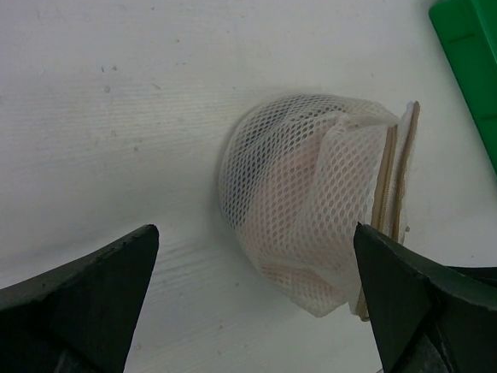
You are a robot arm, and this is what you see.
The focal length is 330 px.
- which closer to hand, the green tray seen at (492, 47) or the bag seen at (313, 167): the bag
